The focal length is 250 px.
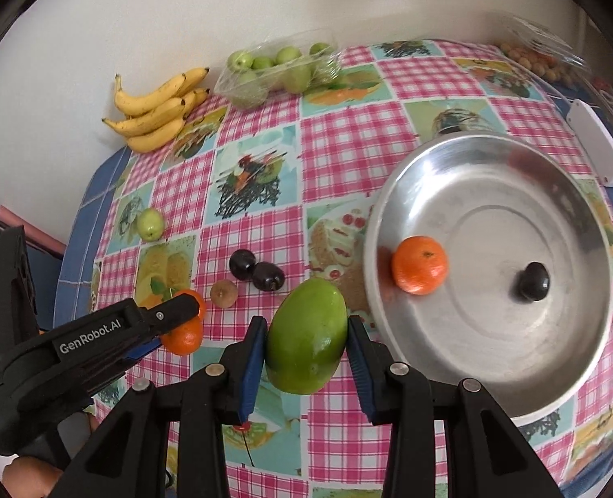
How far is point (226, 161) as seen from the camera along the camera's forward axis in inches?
11.76

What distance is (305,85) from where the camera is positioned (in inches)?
11.37

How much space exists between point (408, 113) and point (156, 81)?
18.73 inches

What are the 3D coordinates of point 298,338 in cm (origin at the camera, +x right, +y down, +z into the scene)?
(-0.3, 3.7, 9.9)

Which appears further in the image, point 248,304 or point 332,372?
point 248,304

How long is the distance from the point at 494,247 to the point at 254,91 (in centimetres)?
33.2

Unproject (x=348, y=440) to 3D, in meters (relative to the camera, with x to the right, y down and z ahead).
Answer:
(0.032, 0.144, 0.147)

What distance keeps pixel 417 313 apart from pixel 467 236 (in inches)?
3.07

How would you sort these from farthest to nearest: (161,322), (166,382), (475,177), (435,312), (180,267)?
(180,267)
(166,382)
(475,177)
(435,312)
(161,322)

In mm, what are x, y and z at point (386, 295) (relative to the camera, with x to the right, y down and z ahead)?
(54, 31, 159)

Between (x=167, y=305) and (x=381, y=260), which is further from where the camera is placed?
(x=381, y=260)

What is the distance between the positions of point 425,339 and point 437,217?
99 mm

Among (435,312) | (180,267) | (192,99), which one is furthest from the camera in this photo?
(192,99)

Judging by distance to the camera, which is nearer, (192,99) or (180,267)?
(180,267)

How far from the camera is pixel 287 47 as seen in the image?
312 mm

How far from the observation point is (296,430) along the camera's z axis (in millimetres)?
161

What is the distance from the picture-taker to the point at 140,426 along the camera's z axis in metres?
0.043

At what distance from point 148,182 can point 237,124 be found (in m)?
0.184

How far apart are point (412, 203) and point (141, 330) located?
0.670 feet

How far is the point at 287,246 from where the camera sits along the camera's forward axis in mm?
225

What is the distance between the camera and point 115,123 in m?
0.342

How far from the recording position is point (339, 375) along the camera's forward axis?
0.561 ft

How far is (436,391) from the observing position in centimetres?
6.6
